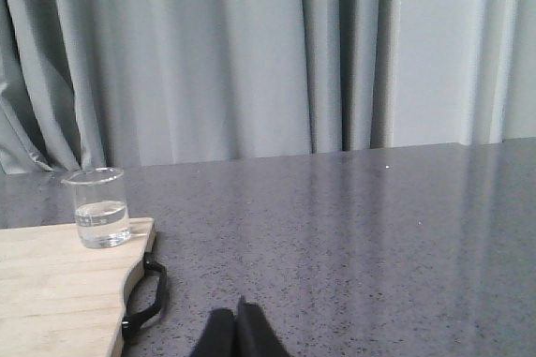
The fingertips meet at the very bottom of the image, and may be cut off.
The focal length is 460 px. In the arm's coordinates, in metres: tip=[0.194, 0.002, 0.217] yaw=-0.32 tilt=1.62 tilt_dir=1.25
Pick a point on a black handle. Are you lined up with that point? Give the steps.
Black handle: at (135, 320)
Spot straight below the gripper: below the image
Offset right in the image: about -0.076 m
Offset up in the image: about 0.158 m
Image right, in the arm's axes = (cos(yaw), sin(yaw)) = (cos(-0.32), sin(-0.32)) = (0.949, -0.315)
Image up, in the arm's axes = (-sin(yaw), cos(yaw)) = (0.315, 0.949)
Move = offset right * image right + offset up * image up = -0.076 * (0.949, -0.315) + 0.158 * (0.315, 0.949) = (-0.022, 0.174) m
Goal = tip + move = (0.194, 0.002) + (-0.022, 0.174) = (0.172, 0.176) m
Length of the move = sqrt((-0.022)^2 + 0.174^2) = 0.175 m
Lined up (within 0.02 m)? 0.175 >= 0.02, so no
